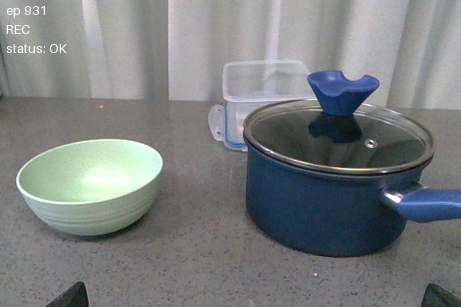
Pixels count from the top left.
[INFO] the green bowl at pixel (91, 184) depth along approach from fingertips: 308 mm
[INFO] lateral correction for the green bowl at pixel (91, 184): left by 139 mm
